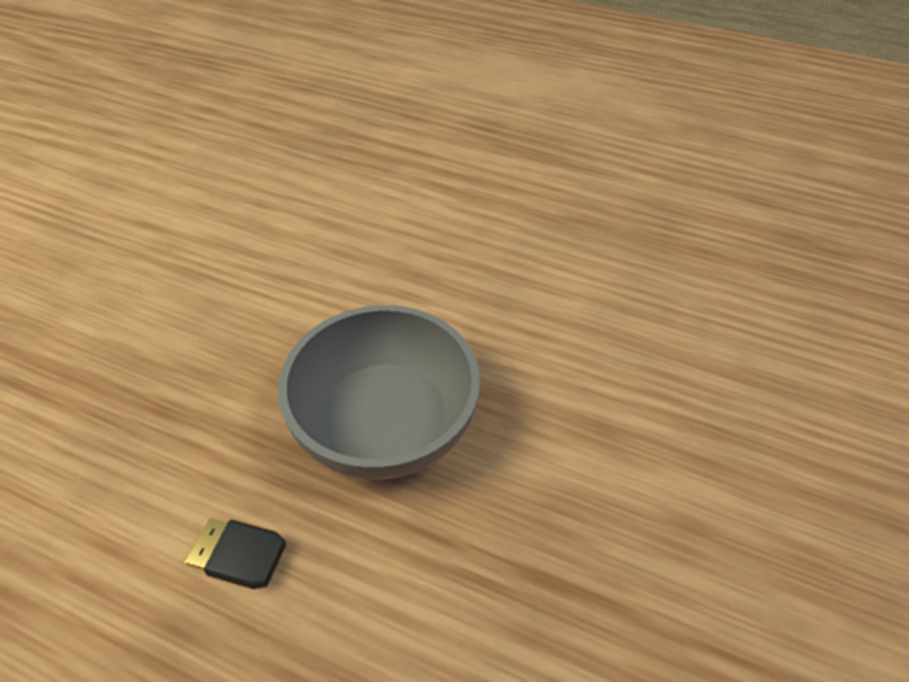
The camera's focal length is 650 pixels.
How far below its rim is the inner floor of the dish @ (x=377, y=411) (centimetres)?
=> 3.5 centimeters
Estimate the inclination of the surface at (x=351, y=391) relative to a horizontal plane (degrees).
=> 0°
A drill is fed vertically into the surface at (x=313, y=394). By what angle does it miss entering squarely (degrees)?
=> 52°
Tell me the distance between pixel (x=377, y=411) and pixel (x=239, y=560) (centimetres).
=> 11.5 centimeters
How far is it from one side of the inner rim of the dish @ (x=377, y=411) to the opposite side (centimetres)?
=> 10.5 centimeters
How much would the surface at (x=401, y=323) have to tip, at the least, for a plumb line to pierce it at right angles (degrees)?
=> 82°
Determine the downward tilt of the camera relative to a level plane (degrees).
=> 50°
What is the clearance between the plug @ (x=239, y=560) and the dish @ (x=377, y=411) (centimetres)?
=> 4.1 centimeters
